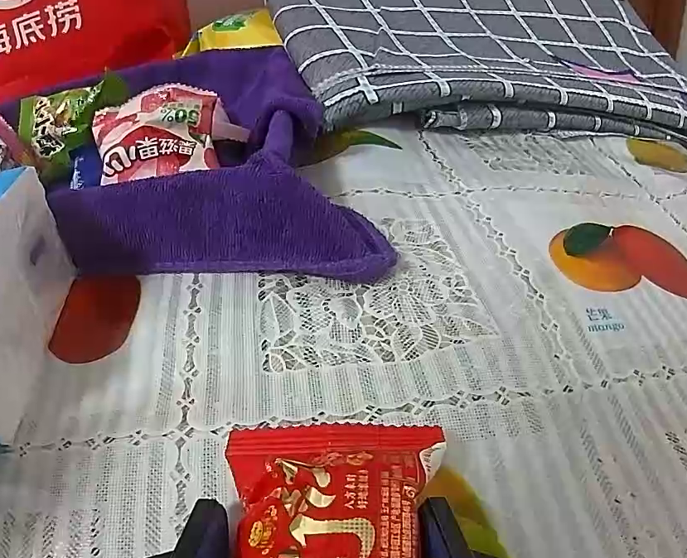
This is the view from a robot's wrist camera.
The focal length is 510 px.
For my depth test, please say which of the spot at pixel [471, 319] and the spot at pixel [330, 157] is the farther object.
The spot at pixel [330, 157].

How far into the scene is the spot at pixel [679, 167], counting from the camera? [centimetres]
30 cm.

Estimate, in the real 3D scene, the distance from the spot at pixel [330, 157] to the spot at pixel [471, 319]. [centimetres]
13 cm.

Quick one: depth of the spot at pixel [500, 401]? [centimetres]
15 cm.

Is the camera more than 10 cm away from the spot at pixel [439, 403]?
Yes.

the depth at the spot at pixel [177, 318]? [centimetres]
17 cm.

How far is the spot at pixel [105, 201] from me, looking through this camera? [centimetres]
18 cm.

